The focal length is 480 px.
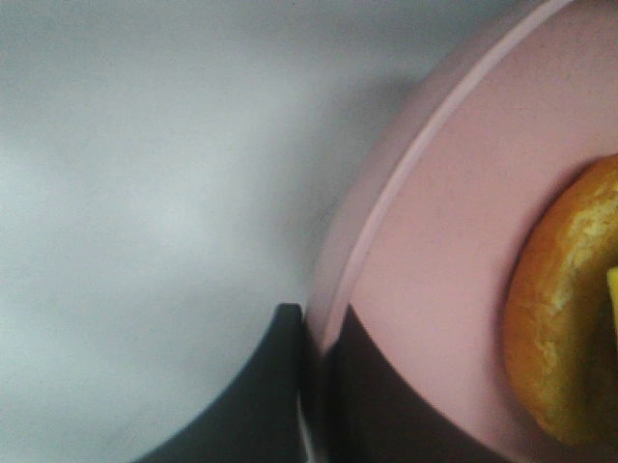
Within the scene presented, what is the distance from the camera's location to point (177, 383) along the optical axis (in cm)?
21.6

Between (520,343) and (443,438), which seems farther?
(520,343)

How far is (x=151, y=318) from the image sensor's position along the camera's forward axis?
20.5 centimetres

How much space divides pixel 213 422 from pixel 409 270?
0.226 feet

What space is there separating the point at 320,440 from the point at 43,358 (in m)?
0.141

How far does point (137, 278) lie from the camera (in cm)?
19.9

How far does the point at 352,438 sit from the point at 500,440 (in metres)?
0.098

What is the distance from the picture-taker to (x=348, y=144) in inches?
9.00

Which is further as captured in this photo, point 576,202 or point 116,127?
point 116,127

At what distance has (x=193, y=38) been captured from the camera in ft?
0.626

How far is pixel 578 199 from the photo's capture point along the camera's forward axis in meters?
0.135

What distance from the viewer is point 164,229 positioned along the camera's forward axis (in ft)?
0.655

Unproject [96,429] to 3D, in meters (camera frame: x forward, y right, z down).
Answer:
(0.204, -0.089, 0.091)

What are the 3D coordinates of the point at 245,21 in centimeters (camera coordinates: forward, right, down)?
(19.8, -2.6, -7.8)

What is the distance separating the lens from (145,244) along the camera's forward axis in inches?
7.78

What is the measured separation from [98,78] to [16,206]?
0.055m

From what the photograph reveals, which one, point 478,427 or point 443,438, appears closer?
point 443,438
